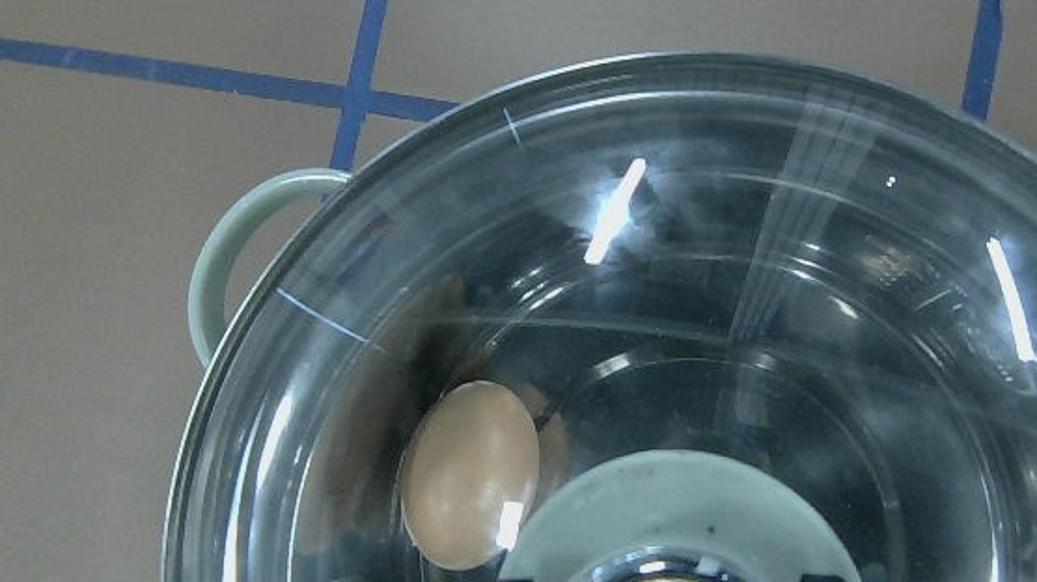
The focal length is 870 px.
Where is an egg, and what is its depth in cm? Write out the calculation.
Location: (470, 461)
Edge pixels: (431, 560), (508, 388)
Apparent span = sqrt((508 - 431)**2 + (560 - 388)**2) = 188 px
True span ~ 5.8 cm
Depth = focal length * true span / apparent span = 870 * 5.8 / 188 = 26.8 cm
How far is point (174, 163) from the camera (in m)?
0.374
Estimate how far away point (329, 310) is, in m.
0.218
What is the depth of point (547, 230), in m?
0.240
